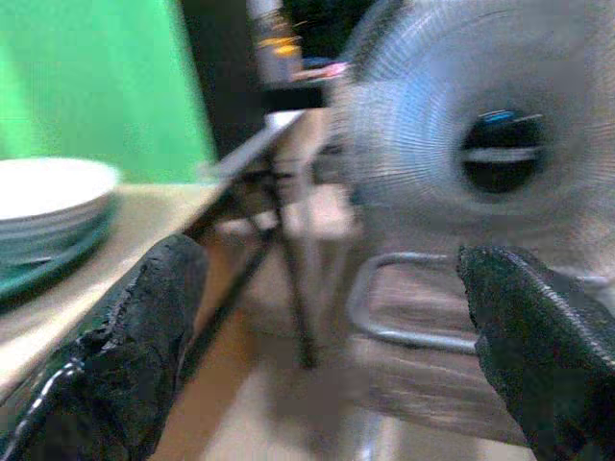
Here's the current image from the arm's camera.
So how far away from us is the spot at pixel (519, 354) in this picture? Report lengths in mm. 75
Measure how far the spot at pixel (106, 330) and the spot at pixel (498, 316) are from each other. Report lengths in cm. 7.5
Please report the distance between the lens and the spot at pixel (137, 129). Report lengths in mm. 455
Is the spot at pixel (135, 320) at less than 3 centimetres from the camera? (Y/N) N
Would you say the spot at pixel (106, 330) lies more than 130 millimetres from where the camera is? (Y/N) N
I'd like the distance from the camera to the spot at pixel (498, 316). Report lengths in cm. 8.1
